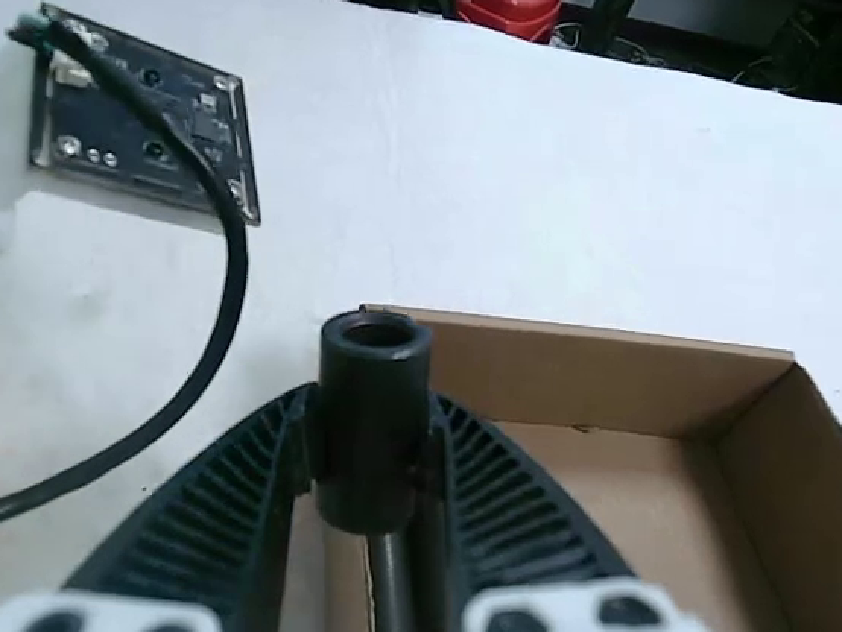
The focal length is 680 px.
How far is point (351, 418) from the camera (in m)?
0.124
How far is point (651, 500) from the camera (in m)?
0.248
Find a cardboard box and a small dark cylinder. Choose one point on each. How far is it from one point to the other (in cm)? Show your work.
Cardboard box: at (705, 453), depth ≈ 26.9 cm
Small dark cylinder: at (368, 426), depth ≈ 12.4 cm
Gap across the image ≈ 13.1 cm
Depth gap = 26.9 - 12.4 = 14.5 cm
Total distance = √(gap across the image² + depth gap²) = √(13.1² + 14.5²) = 19.5 cm
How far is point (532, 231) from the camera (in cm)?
33.3
